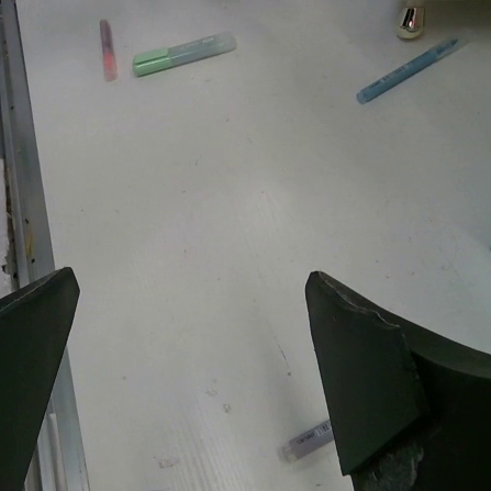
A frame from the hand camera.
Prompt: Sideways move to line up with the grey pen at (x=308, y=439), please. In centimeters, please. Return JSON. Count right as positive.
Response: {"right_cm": 6.8}

